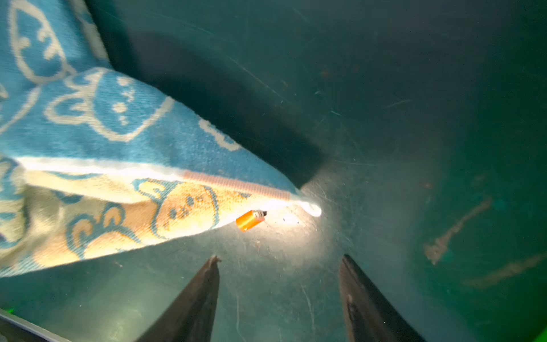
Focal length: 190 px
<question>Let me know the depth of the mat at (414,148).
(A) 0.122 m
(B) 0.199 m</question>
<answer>A</answer>
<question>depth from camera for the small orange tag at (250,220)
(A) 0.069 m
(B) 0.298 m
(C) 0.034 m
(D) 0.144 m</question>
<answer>D</answer>
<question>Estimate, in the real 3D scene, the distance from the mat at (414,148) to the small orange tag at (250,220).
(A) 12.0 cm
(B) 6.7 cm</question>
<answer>A</answer>
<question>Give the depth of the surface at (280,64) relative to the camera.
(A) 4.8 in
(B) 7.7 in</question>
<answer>A</answer>
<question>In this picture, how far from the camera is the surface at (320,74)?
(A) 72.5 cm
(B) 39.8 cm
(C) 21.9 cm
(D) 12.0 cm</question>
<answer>D</answer>
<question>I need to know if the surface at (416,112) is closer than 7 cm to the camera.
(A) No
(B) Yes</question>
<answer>A</answer>
